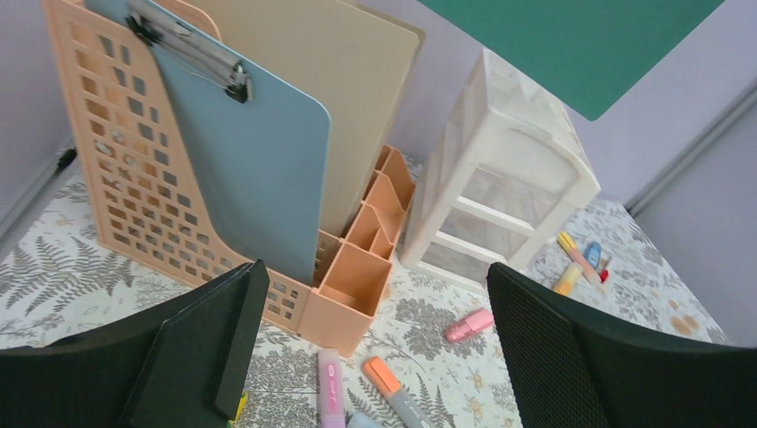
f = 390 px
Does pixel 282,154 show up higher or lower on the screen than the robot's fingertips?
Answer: In the camera image, pixel 282,154 appears higher than the robot's fingertips.
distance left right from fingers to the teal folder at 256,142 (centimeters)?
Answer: From here, 9cm to the left.
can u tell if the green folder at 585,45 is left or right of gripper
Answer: Right!
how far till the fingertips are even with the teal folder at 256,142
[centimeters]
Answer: 14cm ahead.
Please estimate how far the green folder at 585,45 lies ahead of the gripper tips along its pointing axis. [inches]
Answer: About 10in, forward only.
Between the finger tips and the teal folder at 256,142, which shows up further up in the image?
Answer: In the image, the teal folder at 256,142 appears further up.
